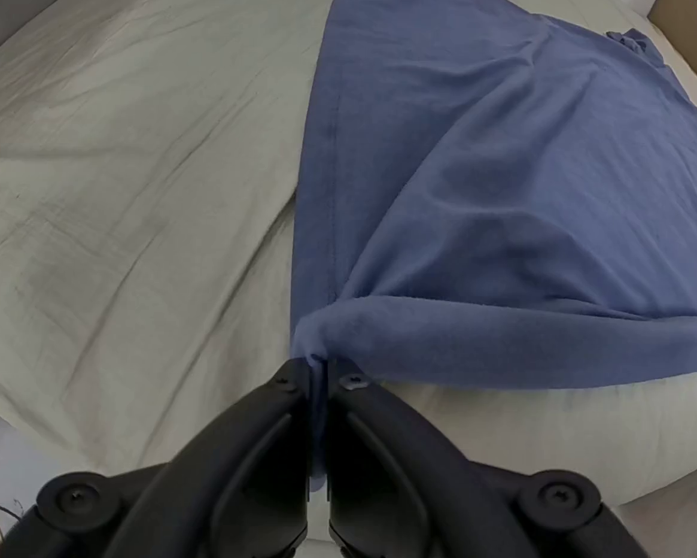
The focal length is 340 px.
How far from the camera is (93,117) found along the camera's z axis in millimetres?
176

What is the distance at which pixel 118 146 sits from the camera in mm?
170

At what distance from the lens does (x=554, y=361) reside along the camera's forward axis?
0.139 metres

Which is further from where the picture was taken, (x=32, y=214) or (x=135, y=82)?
(x=135, y=82)

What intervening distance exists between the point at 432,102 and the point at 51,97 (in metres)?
0.311

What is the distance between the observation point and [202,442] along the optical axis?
0.067m

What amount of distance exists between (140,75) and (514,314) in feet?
0.968

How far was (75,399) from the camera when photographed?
0.385 feet

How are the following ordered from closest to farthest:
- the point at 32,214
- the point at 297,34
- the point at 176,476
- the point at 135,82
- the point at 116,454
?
the point at 176,476 → the point at 116,454 → the point at 32,214 → the point at 135,82 → the point at 297,34

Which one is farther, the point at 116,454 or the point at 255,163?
the point at 255,163

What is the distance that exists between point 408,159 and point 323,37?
0.480 feet

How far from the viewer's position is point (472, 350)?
0.437ft

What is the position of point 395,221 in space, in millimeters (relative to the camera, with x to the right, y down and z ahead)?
(23, -27, 161)

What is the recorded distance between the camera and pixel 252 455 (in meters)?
0.067

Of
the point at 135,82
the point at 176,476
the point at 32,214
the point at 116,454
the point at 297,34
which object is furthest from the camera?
the point at 297,34

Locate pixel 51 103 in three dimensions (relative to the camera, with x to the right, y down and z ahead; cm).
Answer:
(-24.1, -13.3, 17.8)

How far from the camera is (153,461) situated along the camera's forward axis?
0.116m

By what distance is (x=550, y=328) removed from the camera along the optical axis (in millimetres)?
137

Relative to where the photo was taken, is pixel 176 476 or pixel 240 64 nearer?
pixel 176 476

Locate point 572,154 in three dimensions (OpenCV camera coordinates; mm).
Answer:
(174, -86, 213)

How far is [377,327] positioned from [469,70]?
224mm

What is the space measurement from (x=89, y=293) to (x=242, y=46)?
0.717 feet

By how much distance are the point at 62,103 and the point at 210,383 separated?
0.815 ft
